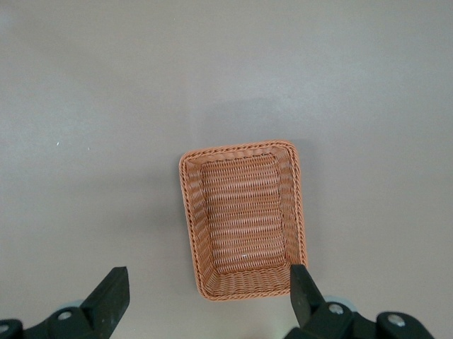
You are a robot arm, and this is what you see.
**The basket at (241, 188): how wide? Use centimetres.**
24.2 cm

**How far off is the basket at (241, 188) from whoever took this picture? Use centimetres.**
62.3 cm

